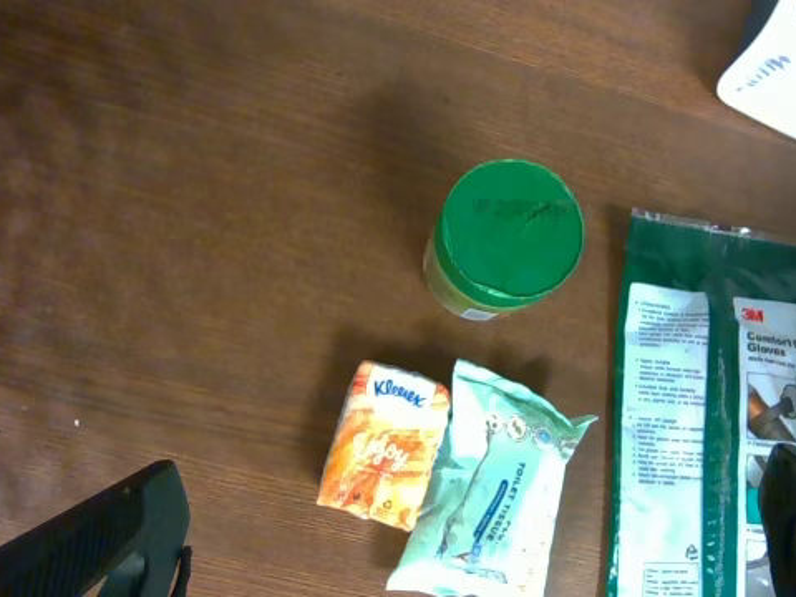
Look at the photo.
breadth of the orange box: 5 centimeters
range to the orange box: 28 centimeters
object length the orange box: 8 centimeters
